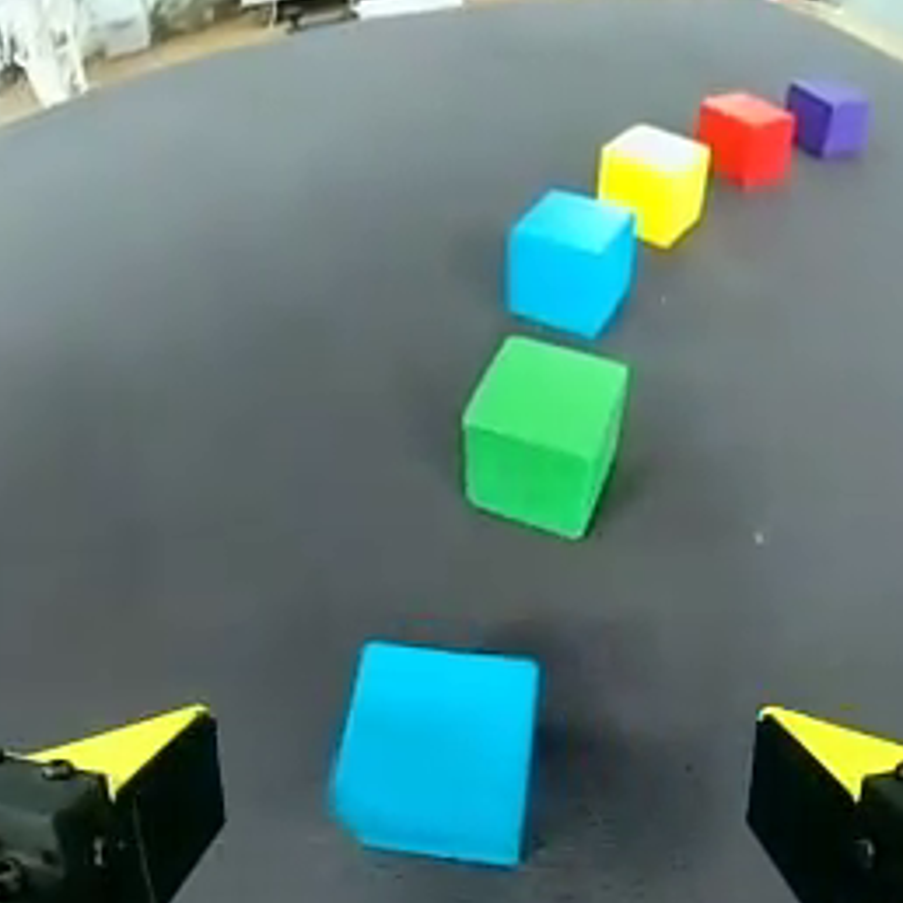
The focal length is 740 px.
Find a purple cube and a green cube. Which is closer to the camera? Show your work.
Purple cube: pixel (827, 110), depth ≈ 29.5 cm
Green cube: pixel (540, 425), depth ≈ 15.4 cm
Comparison: 15.4 < 29.5
Closer: green cube
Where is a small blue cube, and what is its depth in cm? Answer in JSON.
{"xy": [572, 250], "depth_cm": 20.2}
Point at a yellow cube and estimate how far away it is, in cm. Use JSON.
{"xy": [649, 169], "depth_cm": 23.8}
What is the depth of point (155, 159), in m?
0.314
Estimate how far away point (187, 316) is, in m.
0.229
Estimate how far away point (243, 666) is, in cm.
14.8
